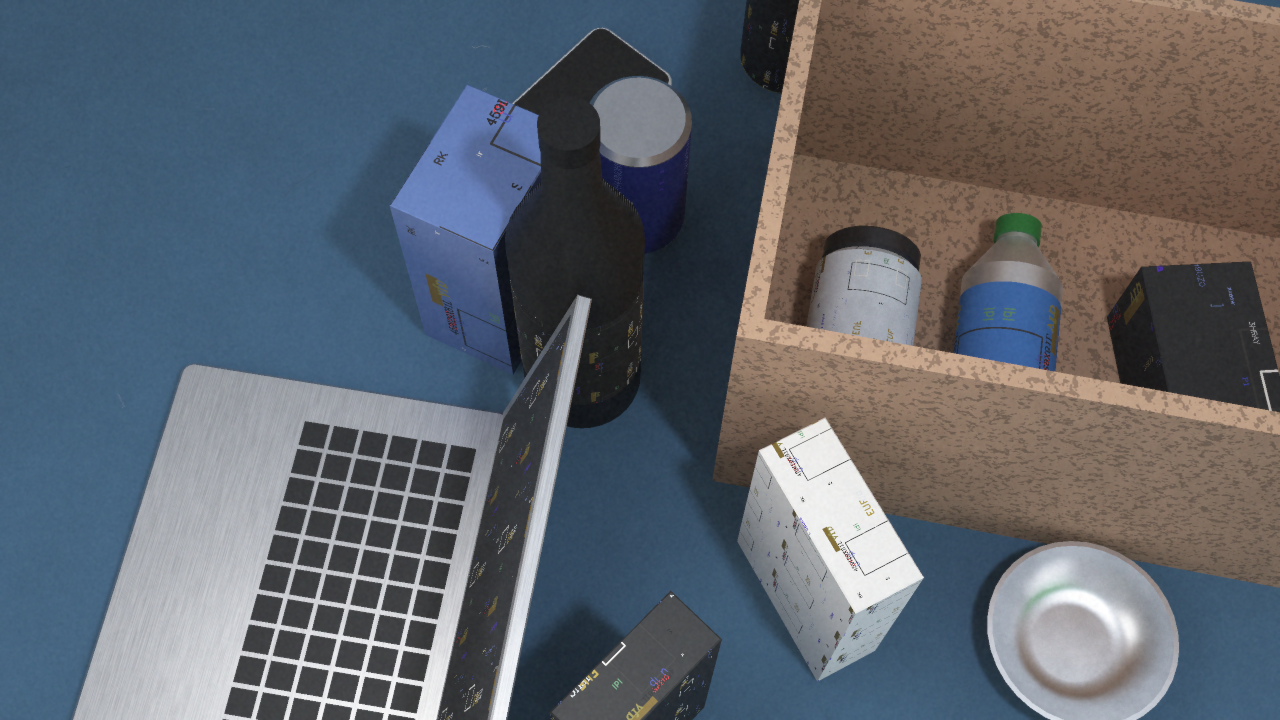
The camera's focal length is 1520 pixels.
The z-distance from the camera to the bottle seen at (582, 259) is 0.79 metres.
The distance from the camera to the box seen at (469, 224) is 0.84 metres.
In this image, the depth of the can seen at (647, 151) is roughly 0.92 metres.
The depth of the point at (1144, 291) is 0.94 metres.
